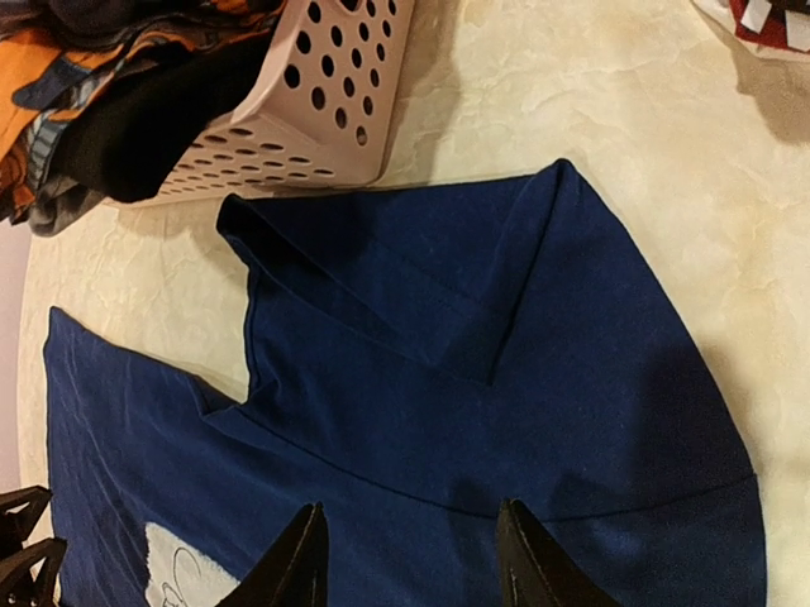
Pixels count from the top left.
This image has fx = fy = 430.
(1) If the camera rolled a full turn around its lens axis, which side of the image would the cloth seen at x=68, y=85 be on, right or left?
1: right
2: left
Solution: 2
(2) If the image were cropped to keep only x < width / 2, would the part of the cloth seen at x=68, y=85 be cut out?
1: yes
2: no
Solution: 2
